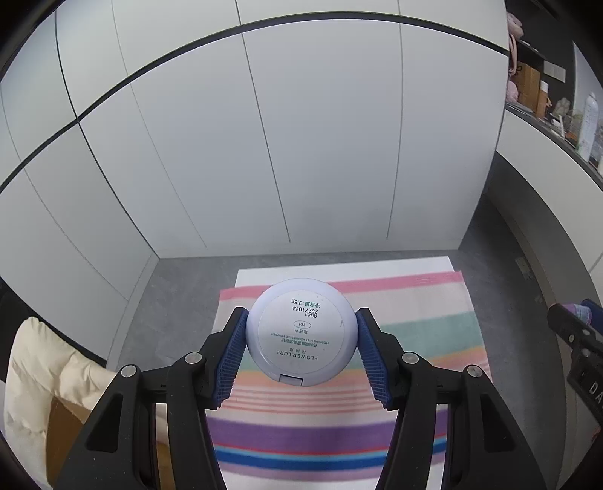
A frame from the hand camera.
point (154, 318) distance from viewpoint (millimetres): 1023
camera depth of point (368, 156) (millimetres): 742
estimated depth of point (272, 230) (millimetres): 1060
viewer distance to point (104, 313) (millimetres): 830
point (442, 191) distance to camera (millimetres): 804
